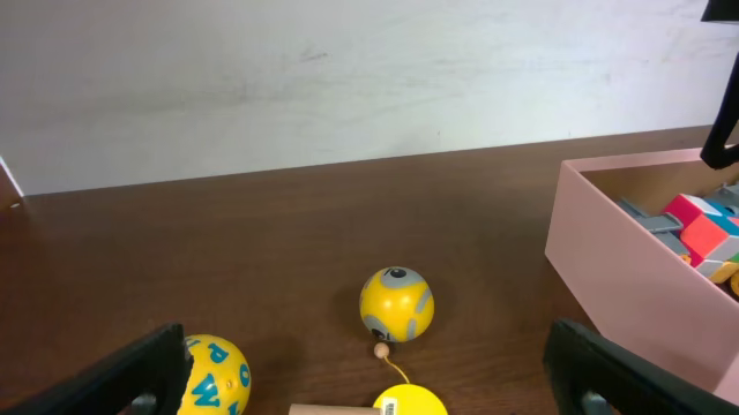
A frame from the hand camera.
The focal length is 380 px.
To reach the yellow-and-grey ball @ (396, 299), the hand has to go right.
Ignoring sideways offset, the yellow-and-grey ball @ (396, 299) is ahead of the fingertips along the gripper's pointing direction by 14 cm.
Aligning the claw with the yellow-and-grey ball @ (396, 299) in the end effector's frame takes 2 cm right and 10 cm down.
